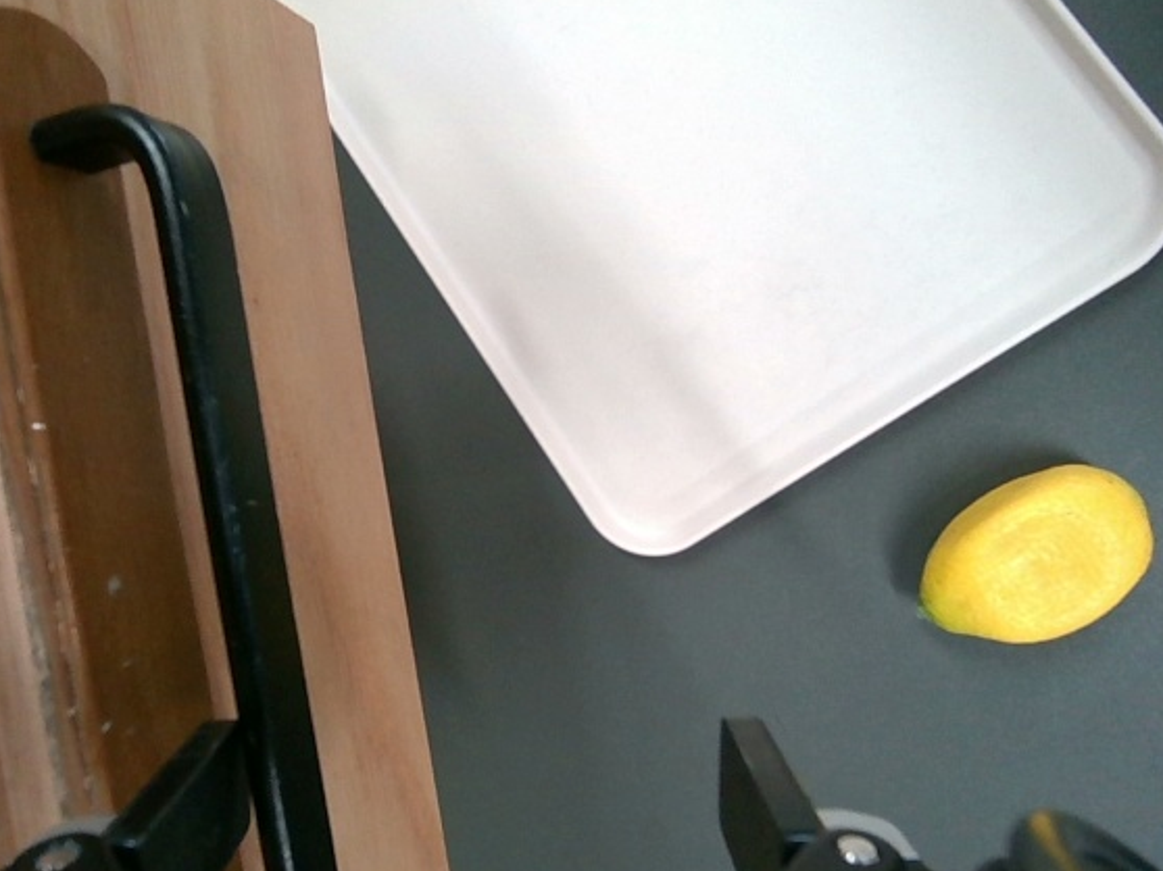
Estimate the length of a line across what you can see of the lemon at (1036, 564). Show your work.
Real span ~ 5.8 cm
Endpoints: (1001, 486), (1068, 634)
Apparent span = sqrt((1068 - 1001)**2 + (634 - 486)**2) = 162 px
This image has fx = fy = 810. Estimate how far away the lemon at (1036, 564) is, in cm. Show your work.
Depth = focal length * real span / apparent span = 810 * 5.8 / 162 = 29.0 cm
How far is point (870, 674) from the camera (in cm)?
35.4
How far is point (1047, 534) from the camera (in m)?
0.288
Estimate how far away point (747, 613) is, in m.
0.370
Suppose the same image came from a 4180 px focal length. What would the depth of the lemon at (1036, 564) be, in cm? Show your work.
Depth = focal length * real span / apparent span = 4180 * 5.8 / 162 = 149.7 cm
